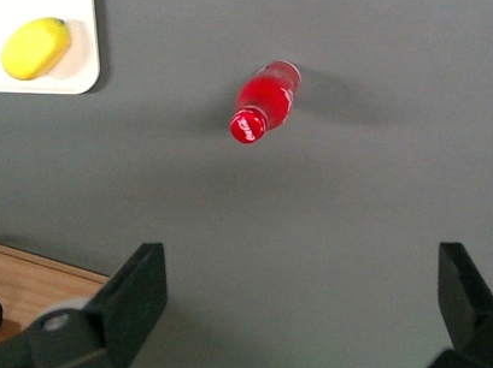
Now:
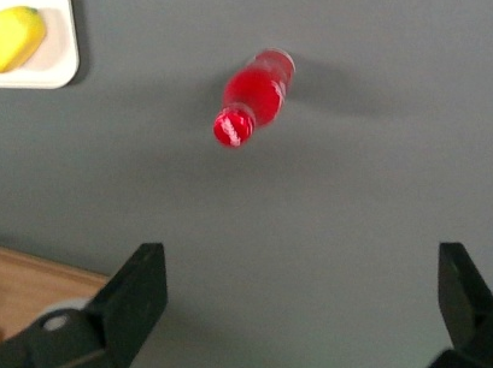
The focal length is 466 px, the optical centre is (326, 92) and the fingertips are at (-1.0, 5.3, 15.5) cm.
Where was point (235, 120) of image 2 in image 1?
[251, 120]
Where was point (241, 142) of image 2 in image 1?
[256, 140]
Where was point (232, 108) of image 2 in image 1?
[247, 110]
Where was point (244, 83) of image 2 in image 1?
[256, 88]
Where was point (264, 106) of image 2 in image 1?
[275, 109]
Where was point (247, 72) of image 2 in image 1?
[259, 78]
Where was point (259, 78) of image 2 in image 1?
[270, 84]
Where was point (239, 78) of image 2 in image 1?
[252, 83]
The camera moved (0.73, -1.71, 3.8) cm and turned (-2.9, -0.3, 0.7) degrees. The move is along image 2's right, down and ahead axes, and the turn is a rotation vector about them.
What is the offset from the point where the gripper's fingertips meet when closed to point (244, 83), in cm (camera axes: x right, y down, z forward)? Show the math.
Same point in image 1: (256, 88)
Lens distortion: small
With the camera's turn undone = (256, 88) rotated by (2.9, 0.3, -0.7) degrees = (258, 65)
Parallax in y = 65 - 83 = -18 px
Pixels from centre = 65 - 92 = -27 px
Depth = (focal length × move down - pixels from centre × move ahead) / parallax = (466 × (-1.71) - (-27) × 3.8) / (-18) = (-796.86 - (-102.6)) / (-18) = -694.26 / (-18) = 38.6 cm
Right of the camera = (x - centre x) × depth / focal length = (244 - 326) × 38.6 / 466 = -6.8 cm
Down from the camera = (y - centre y) × depth / focal length = (83 - 92) × 38.6 / 466 = -0.7 cm
Offset = (right, down, depth) - fingertips = (-6.8, -0.7, 38.6) - (-1.0, 5.3, 15.5) = (-5.8, -6.0, 23.1) cm
Would closing now pinch that exact spot? no
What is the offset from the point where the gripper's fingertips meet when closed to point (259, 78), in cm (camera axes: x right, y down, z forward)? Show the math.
Same point in image 1: (270, 84)
Lens distortion: small
With the camera's turn undone = (270, 84) rotated by (2.9, 0.3, -0.7) degrees = (272, 61)
Parallax in y = 61 - 78 = -17 px
Pixels from centre = 61 - 92 = -31 px
Depth = (focal length × move down - pixels from centre × move ahead) / parallax = (466 × (-1.71) - (-31) × 3.8) / (-17) = (-796.86 - (-117.8)) / (-17) = -679.06 / (-17) = 39.9 cm
Right of the camera = (x - centre x) × depth / focal length = (259 - 326) × 39.9 / 466 = -5.7 cm
Down from the camera = (y - centre y) × depth / focal length = (78 - 92) × 39.9 / 466 = -1.2 cm
Offset = (right, down, depth) - fingertips = (-5.7, -1.2, 39.9) - (-1.0, 5.3, 15.5) = (-4.7, -6.5, 24.4) cm
Would closing now pinch that exact spot? no
